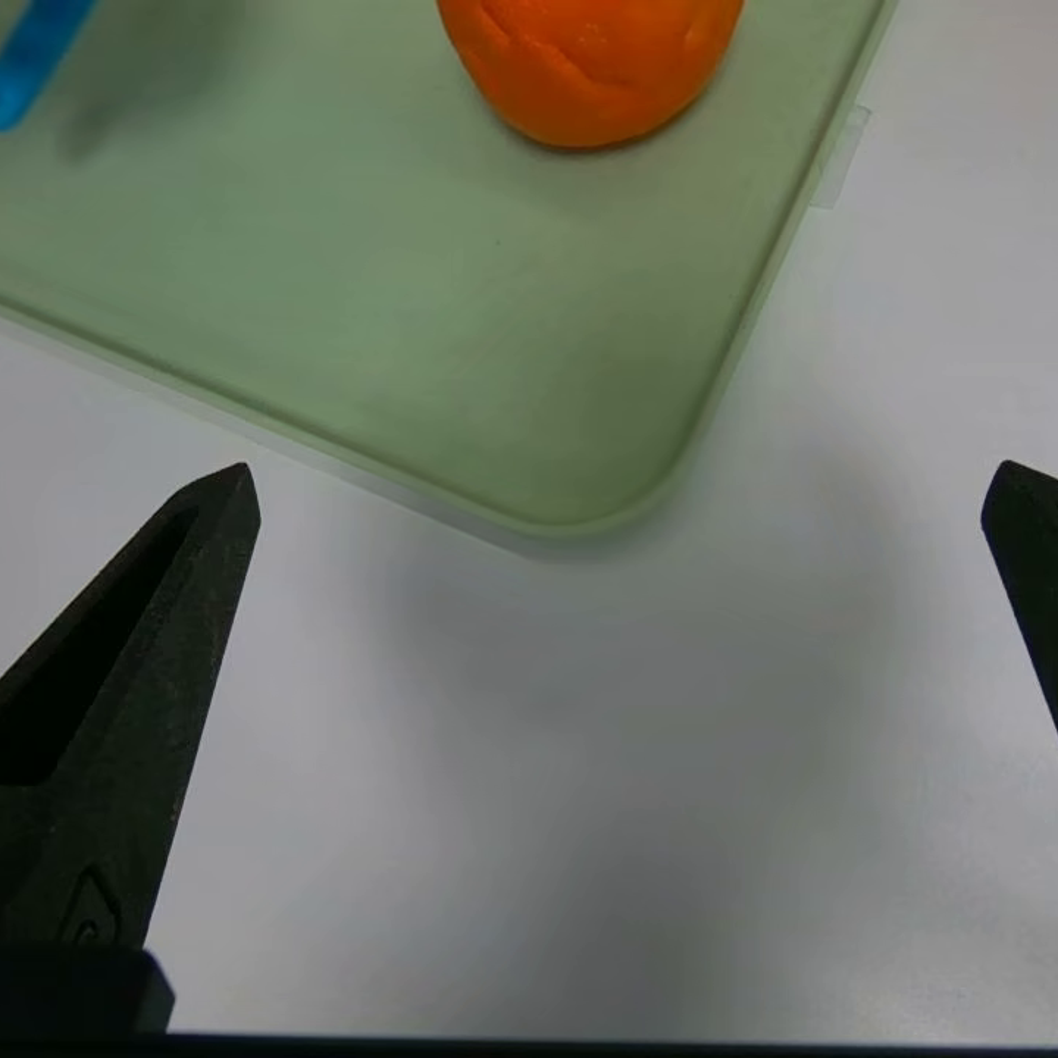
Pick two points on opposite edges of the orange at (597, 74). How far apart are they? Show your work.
True size ~ 5.8 cm
Edges: (469, 74), (711, 74)
Size in pixels = 711 - 469 = 242 px
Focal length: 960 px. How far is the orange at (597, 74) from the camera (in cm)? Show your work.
Depth = focal length * true size / size in pixels = 960 * 5.8 / 242 = 23.0 cm
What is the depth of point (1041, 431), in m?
0.218
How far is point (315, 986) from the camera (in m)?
0.221
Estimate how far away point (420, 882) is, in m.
0.222
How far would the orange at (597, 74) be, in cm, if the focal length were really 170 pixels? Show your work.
Depth = focal length * true size / size in pixels = 170 * 5.8 / 242 = 4.1 cm
